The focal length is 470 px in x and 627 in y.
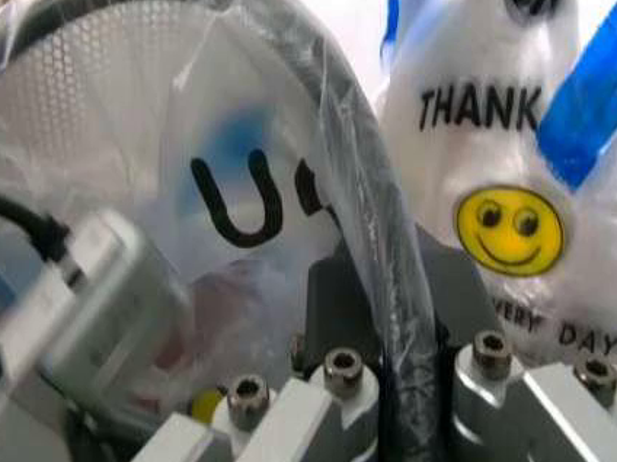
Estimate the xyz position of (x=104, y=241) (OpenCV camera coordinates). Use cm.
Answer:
(-5.9, 0.2, 13.9)

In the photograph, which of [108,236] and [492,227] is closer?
[108,236]

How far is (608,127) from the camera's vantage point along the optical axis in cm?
34.7

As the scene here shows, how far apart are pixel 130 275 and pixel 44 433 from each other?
3.9cm

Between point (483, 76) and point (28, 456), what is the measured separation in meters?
0.42

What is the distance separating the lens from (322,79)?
110 millimetres

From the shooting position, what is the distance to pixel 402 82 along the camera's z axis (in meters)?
0.41

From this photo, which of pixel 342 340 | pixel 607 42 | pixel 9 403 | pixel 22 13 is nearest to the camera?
pixel 342 340

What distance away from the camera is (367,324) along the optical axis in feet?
0.33

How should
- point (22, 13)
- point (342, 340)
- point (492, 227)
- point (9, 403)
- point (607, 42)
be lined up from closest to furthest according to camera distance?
point (342, 340)
point (9, 403)
point (22, 13)
point (607, 42)
point (492, 227)

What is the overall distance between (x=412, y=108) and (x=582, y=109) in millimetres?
137

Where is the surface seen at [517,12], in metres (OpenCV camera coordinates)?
(0.187, -0.147, 0.417)

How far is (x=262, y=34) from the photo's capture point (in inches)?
4.65

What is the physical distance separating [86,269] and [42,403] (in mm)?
29

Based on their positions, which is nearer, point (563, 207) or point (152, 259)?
point (152, 259)

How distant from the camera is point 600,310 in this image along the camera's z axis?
0.36 m

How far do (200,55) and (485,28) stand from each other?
14.46 inches

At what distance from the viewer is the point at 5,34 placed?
0.15 meters

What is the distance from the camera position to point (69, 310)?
0.429 ft

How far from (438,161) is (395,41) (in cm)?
10.2

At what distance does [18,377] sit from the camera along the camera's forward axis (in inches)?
4.93

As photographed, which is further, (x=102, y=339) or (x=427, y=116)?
(x=427, y=116)

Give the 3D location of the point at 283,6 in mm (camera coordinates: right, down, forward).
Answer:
(-6, -41, 118)
